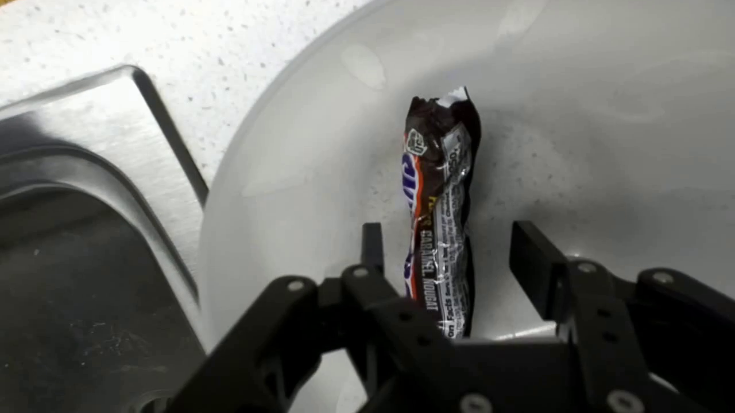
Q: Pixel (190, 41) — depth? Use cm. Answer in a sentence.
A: Pixel (190, 41) sits about 19 cm away.
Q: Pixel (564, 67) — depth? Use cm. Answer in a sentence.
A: Pixel (564, 67) sits about 18 cm away.
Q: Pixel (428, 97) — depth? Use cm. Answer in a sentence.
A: Pixel (428, 97) sits about 19 cm away.
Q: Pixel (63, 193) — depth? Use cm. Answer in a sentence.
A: Pixel (63, 193) sits about 22 cm away.
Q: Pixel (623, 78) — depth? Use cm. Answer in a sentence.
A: Pixel (623, 78) sits about 18 cm away.
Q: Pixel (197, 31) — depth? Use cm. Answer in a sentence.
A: Pixel (197, 31) sits about 19 cm away.
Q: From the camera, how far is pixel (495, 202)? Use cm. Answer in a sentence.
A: The depth is 21 cm.
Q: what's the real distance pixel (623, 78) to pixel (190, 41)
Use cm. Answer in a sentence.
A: The distance is about 19 cm.
